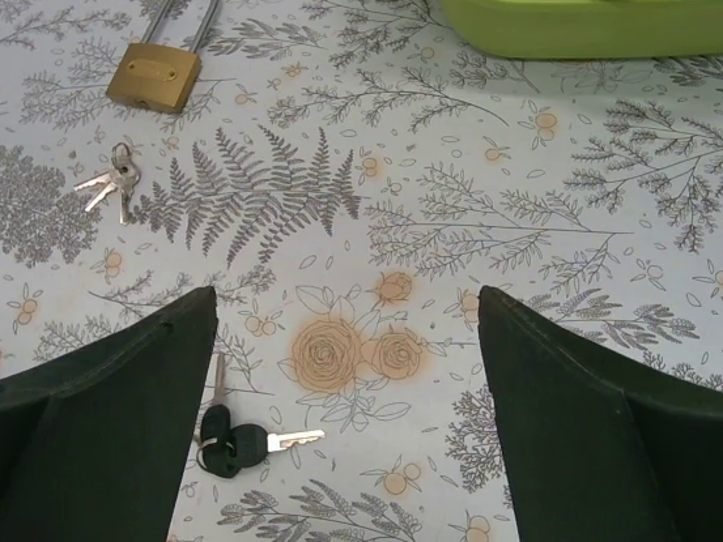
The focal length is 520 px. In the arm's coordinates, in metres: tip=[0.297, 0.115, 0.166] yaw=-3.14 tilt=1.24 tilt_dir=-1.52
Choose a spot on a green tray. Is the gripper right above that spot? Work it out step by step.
Green tray: pixel (509, 22)
Spot straight below the gripper: (382, 365)
Offset right in the image ≈ 0.080 m
Offset up in the image ≈ 0.186 m
Image right, in the arm's axes = (cos(yaw), sin(yaw)) = (cos(-3.14), sin(-3.14)) = (-1.000, -0.002)
Image up, in the arm's axes = (-sin(yaw), cos(yaw)) = (0.002, -1.000)
Move = offset right × image right + offset up × image up = 0.080 × (-1.000, -0.002) + 0.186 × (0.002, -1.000) = (-0.080, -0.186) m
Target = tip + move = (0.297, 0.115) + (-0.080, -0.186) = (0.217, -0.071) m
Length of the move = √((-0.080)² + (-0.186)²) = 0.202 m
Lined up (within 0.02 m)? 0.202 ≥ 0.02, so no
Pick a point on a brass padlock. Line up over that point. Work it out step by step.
Brass padlock: pixel (154, 79)
Spot straight below the gripper: (382, 365)
Offset right in the image ≈ -0.156 m
Offset up in the image ≈ 0.194 m
Image right, in the arm's axes = (cos(yaw), sin(yaw)) = (cos(-3.14), sin(-3.14)) = (-1.000, -0.002)
Image up, in the arm's axes = (-sin(yaw), cos(yaw)) = (0.002, -1.000)
Move = offset right × image right + offset up × image up = -0.156 × (-1.000, -0.002) + 0.194 × (0.002, -1.000) = (0.156, -0.194) m
Target = tip + move = (0.297, 0.115) + (0.156, -0.194) = (0.453, -0.079) m
Length of the move = √(0.156² + (-0.194)²) = 0.249 m
Already lined up (within 0.02 m)? 0.249 ≥ 0.02, so no
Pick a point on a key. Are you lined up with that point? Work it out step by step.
Key: pixel (252, 443)
Spot straight below the gripper: (382, 365)
Offset right in the image ≈ -0.069 m
Offset up in the image ≈ -0.042 m
Image right, in the arm's axes = (cos(yaw), sin(yaw)) = (cos(-3.14), sin(-3.14)) = (-1.000, -0.002)
Image up, in the arm's axes = (-sin(yaw), cos(yaw)) = (0.002, -1.000)
Move = offset right × image right + offset up × image up = -0.069 × (-1.000, -0.002) + (-0.042) × (0.002, -1.000) = (0.069, 0.042) m
Target = tip + move = (0.297, 0.115) + (0.069, 0.042) = (0.366, 0.157) m
Length of the move = √(0.069² + 0.042²) = 0.081 m
Lined up (within 0.02 m)? 0.081 ≥ 0.02, so no
